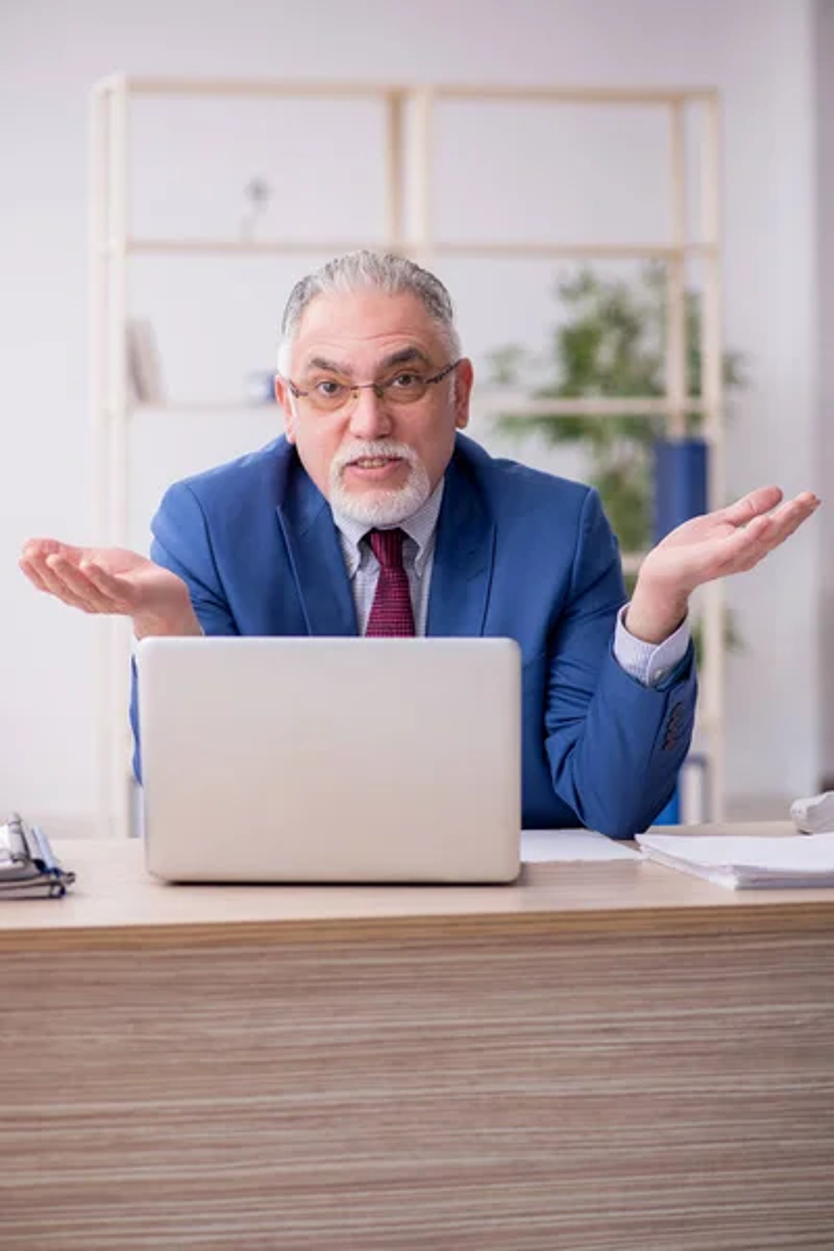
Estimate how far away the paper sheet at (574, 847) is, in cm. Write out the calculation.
Opposite edges: (520, 855), (639, 852)
True span ~ 12.9 cm
Span in pixels = sqrt((639 - 520)**2 + (855 - 852)**2) = 119 px
Focal length ~ 1710 px
Distance = focal length * true span / span in pixels = 1710 * 12.9 / 119 = 185.4 cm
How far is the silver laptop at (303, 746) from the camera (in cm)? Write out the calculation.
Opposite edges: (141, 761), (520, 761)
True span ~ 33.8 cm
Span in pixels = 520 - 141 = 379 px
Distance = focal length * true span / span in pixels = 1710 * 33.8 / 379 = 152.5 cm
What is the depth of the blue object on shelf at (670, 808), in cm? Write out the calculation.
Opposite edges: (679, 783), (654, 824)
True span ~ 8.6 cm
Span in pixels = sqrt((679 - 654)**2 + (824 - 783)**2) = 48 px
Distance = focal length * true span / span in pixels = 1710 * 8.6 / 48 = 306.4 cm
